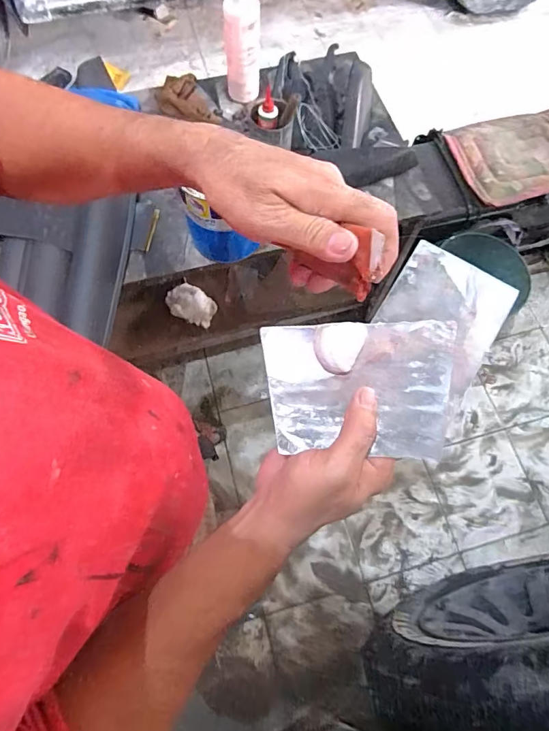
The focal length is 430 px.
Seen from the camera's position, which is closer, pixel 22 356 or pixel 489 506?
pixel 22 356

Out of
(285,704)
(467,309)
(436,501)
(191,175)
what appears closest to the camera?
(191,175)

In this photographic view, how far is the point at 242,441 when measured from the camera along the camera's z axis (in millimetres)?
1504

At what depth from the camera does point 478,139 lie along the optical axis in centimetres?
151.0

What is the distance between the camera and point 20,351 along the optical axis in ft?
0.84

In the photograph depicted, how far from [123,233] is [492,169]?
1.24 m

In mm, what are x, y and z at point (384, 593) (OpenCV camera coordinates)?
(353, 722, 1439)

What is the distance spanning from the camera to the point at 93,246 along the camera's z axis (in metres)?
0.96

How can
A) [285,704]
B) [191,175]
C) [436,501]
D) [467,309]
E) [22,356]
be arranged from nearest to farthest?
[22,356], [191,175], [467,309], [285,704], [436,501]

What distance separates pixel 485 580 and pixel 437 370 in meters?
1.30

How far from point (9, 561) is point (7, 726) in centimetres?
8.1

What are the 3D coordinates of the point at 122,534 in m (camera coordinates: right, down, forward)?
(-0.106, 0.117, 0.311)

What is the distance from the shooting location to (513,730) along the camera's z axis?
69.0 cm

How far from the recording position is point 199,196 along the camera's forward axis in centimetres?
76.8

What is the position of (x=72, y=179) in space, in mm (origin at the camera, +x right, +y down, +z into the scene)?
(-160, -149, 332)

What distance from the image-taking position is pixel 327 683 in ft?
4.38

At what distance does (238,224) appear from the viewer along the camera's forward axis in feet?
0.92

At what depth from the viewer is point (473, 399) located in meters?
1.65

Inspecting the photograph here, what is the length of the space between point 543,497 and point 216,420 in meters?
1.21

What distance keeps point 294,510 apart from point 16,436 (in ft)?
0.59

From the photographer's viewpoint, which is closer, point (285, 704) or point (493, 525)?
point (285, 704)

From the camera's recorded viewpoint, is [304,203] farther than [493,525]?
No

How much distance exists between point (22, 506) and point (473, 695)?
834 mm
